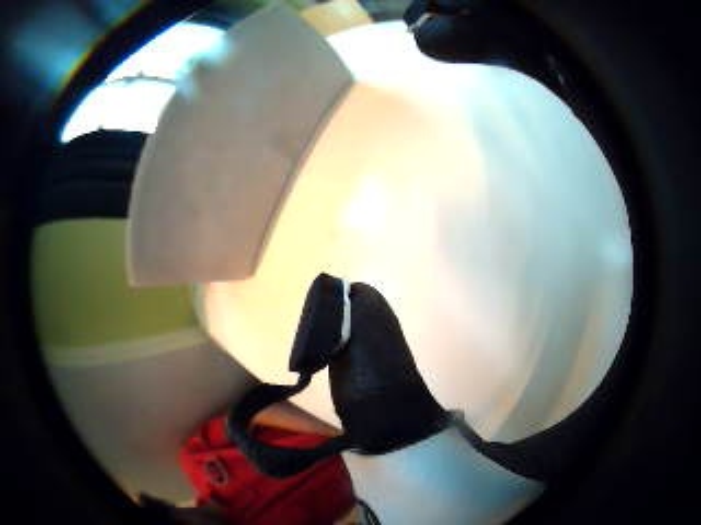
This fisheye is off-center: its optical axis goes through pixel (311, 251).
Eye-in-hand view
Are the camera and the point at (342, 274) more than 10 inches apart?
No.
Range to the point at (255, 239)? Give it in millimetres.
That's 215 millimetres.
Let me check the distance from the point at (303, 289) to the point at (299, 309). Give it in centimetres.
Roughly 2.7 centimetres in a straight line.
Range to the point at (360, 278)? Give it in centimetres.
Approximately 15.8 centimetres.
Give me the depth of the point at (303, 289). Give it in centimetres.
I'd say 19.5 centimetres.
